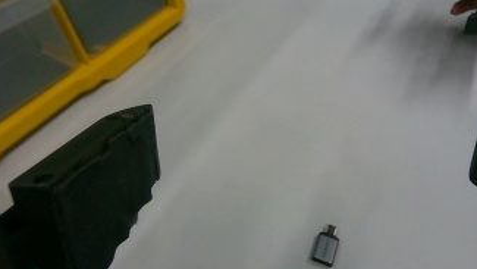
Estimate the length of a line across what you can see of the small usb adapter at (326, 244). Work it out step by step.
True span ~ 2.8 cm
Endpoints: (320, 264), (333, 225)
Span in pixels = sqrt((333 - 320)**2 + (264 - 225)**2) = 41 px
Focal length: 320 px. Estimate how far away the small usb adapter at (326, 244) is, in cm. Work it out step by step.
Depth = focal length * true span / span in pixels = 320 * 2.8 / 41 = 21.9 cm
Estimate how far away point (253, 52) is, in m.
0.361
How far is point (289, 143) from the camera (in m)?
0.277
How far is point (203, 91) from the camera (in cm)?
31.4
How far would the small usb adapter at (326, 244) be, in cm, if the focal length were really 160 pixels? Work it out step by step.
Depth = focal length * true span / span in pixels = 160 * 2.8 / 41 = 10.9 cm
